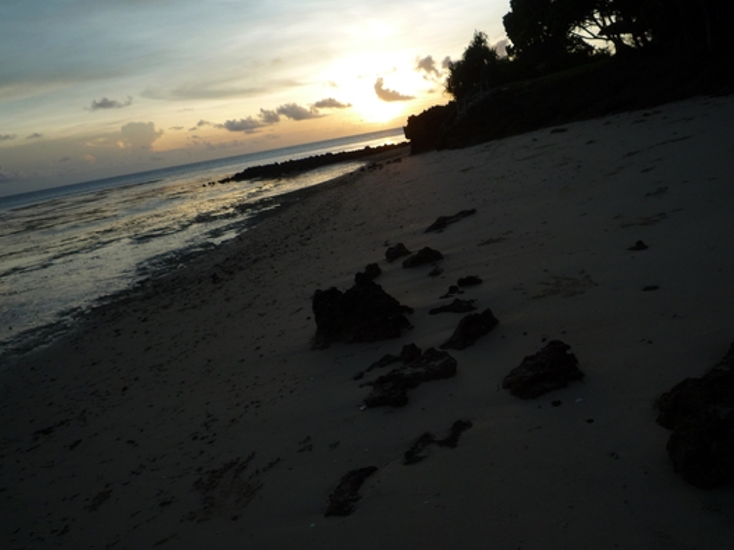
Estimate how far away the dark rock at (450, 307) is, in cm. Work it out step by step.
Edge pixels: (429, 309), (476, 307)
Actual span ~ 39.3 cm
Span in the image = sqrt((476 - 429)**2 + (309 - 307)**2) = 47 px
Focal length ~ 600 px
Depth = focal length * actual span / span in the image = 600 * 39.3 / 47 = 501.7 cm
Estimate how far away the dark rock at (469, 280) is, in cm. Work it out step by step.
Edge pixels: (456, 283), (482, 279)
Actual span ~ 23.9 cm
Span in the image = sqrt((482 - 456)**2 + (283 - 279)**2) = 26 px
Depth = focal length * actual span / span in the image = 600 * 23.9 / 26 = 551.5 cm
